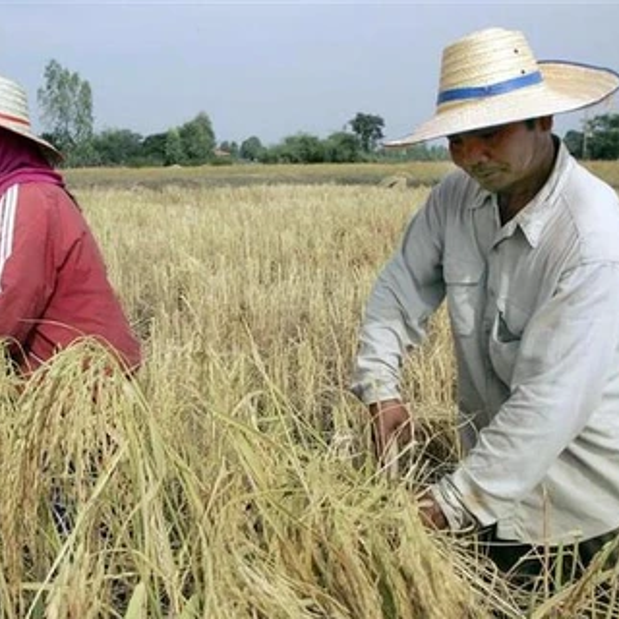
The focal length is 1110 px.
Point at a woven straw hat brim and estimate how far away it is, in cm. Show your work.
Location: (521, 101)
Edges: (383, 144), (618, 74)
Size in the image = sqrt((618 - 383)**2 + (144 - 74)**2) = 245 px
Actual size ~ 41.2 cm
Distance from the camera = focal length * actual size / size in the image = 1110 * 41.2 / 245 = 186.7 cm
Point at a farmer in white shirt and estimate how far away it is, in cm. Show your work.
Location: (519, 312)
Edges: (496, 29), (534, 571)
Size in the image = sqrt((534 - 496)**2 + (571 - 29)**2) = 543 px
Actual size ~ 92.8 cm
Distance from the camera = focal length * actual size / size in the image = 1110 * 92.8 / 543 = 189.7 cm
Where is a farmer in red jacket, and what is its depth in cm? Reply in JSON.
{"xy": [20, 240], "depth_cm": 222.5}
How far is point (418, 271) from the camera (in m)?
2.21
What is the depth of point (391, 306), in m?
2.21
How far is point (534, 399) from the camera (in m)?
1.74
